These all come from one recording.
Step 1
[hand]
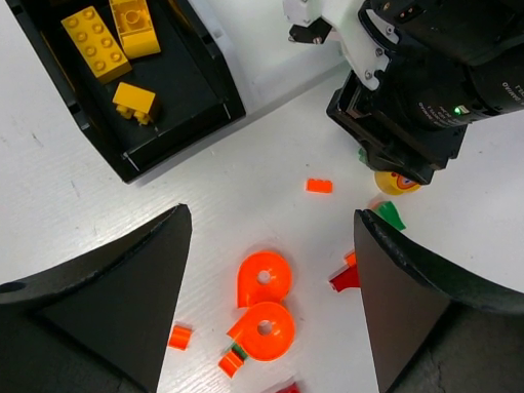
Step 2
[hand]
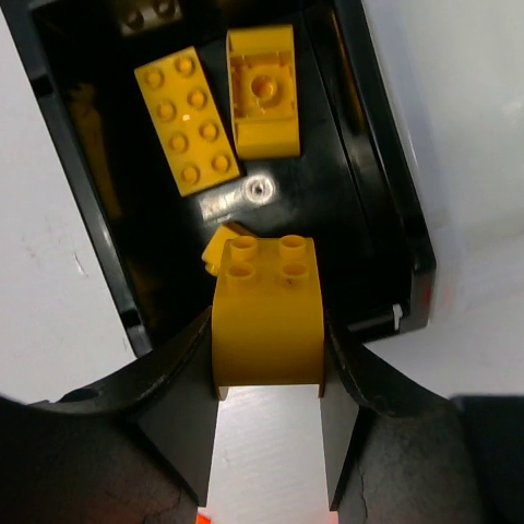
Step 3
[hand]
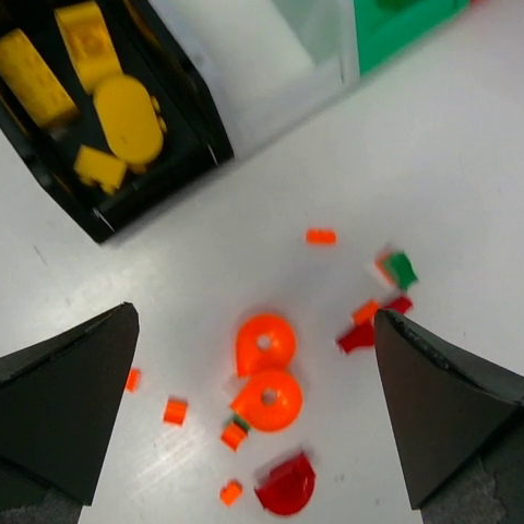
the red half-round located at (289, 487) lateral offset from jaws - Right: 20 mm.
